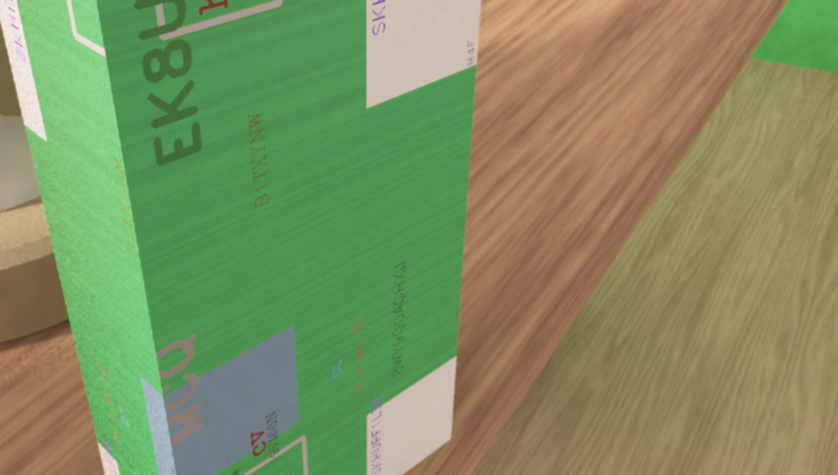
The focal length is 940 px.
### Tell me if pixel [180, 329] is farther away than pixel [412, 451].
no

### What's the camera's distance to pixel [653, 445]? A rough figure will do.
approximately 152 centimeters

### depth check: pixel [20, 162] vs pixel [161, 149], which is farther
pixel [20, 162]

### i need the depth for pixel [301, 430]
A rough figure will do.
approximately 22 centimeters

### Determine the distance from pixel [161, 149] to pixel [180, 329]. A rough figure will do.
approximately 4 centimeters

